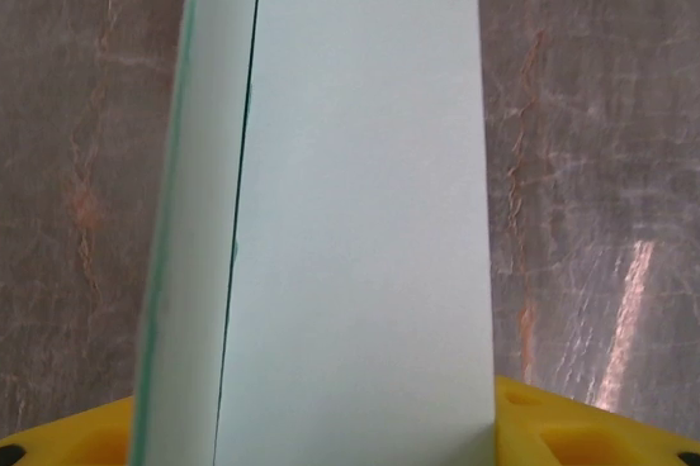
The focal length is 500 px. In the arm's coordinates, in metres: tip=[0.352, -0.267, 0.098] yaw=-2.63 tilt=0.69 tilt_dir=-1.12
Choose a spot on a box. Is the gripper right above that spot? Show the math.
Box: at (346, 223)
Where the gripper would land: (346, 395)
Gap right in the image ~ -0.001 m
Gap up in the image ~ 0.027 m
Image right, in the arm's axes = (cos(yaw), sin(yaw)) = (cos(-2.63), sin(-2.63)) = (-0.872, -0.490)
Image up, in the arm's axes = (-sin(yaw), cos(yaw)) = (0.490, -0.872)
Move = gap right * image right + gap up * image up = -0.001 * (-0.872, -0.490) + 0.027 * (0.490, -0.872) = (0.014, -0.023) m
Goal = tip + move = (0.352, -0.267) + (0.014, -0.023) = (0.366, -0.290) m
Distance to move = sqrt(0.014**2 + (-0.023)**2) = 0.027 m
Lined up (within 0.02 m)? 0.027 >= 0.02, so no
